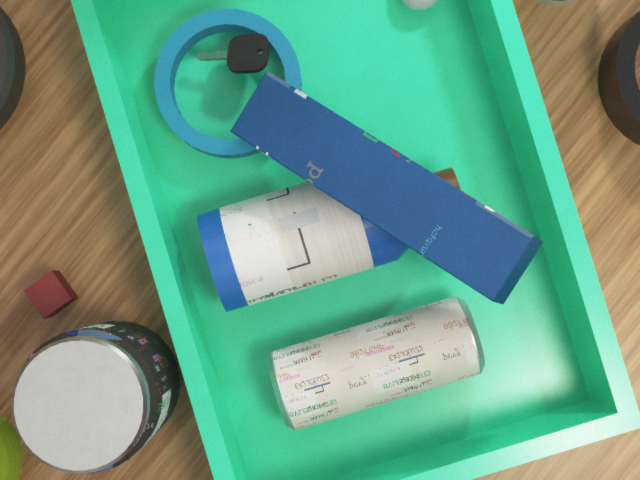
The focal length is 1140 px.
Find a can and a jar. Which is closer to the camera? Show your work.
Can: at (376, 363), depth ≈ 71.8 cm
Jar: at (94, 396), depth ≈ 64.0 cm
Compare the depths: 64.0 < 71.8
Closer: jar
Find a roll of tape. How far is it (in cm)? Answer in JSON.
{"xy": [185, 43], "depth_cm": 75.4}
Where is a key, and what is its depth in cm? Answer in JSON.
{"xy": [242, 54], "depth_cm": 74.8}
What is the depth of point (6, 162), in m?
0.777
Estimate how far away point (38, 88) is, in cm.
77.8
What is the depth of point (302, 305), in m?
0.772
